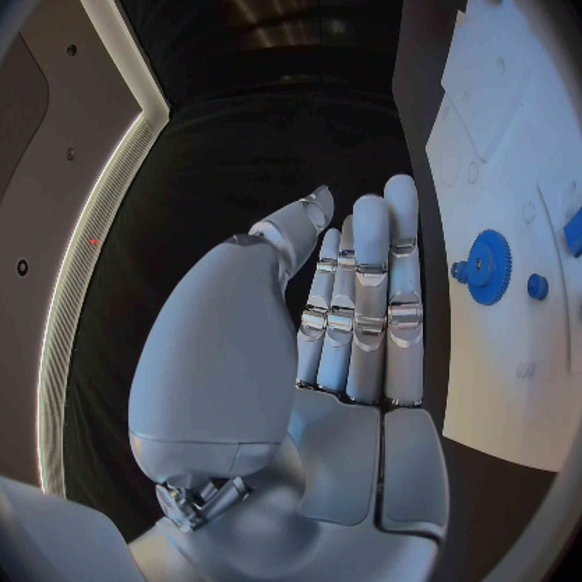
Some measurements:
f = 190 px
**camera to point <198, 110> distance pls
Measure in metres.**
1.154

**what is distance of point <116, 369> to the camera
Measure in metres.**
0.698

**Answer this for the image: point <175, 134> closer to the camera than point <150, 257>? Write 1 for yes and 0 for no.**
0

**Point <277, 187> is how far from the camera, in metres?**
0.763

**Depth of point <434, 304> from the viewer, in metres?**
0.255

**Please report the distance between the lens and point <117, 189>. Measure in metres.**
1.025

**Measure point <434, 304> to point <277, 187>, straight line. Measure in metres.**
0.695

